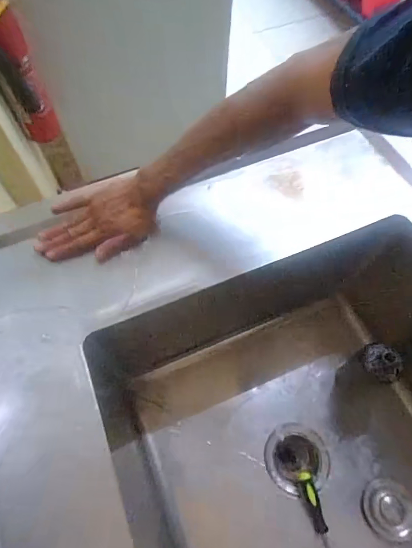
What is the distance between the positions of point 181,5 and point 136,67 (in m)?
0.262

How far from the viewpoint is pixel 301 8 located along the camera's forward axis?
216.7 centimetres

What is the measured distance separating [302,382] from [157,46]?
1214 millimetres

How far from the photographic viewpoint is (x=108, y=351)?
687mm

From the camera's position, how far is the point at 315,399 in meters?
0.726

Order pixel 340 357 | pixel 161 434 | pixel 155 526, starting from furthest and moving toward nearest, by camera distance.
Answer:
pixel 340 357
pixel 161 434
pixel 155 526

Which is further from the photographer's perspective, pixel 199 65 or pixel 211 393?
pixel 199 65

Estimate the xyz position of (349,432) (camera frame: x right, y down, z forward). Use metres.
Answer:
(0.269, 0.297, 0.707)

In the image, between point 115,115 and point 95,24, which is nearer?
point 95,24

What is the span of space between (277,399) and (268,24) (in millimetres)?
2399

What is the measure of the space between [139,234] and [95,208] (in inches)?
2.98

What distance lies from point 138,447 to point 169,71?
1.342 m

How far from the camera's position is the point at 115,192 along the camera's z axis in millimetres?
507

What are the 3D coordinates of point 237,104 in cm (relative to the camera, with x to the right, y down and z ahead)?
(3.6, -19.6, 40.7)

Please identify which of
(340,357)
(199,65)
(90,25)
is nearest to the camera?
(340,357)

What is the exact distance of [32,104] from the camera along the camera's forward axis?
1.001 meters

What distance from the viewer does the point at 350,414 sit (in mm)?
720

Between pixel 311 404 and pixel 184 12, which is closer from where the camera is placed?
pixel 311 404

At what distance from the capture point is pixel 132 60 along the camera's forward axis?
1263 mm

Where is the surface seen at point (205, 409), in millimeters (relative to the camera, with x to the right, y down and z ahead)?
(-2, 258, 705)

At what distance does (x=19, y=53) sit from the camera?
0.875 metres

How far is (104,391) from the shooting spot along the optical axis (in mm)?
661

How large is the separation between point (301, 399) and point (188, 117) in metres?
1.323
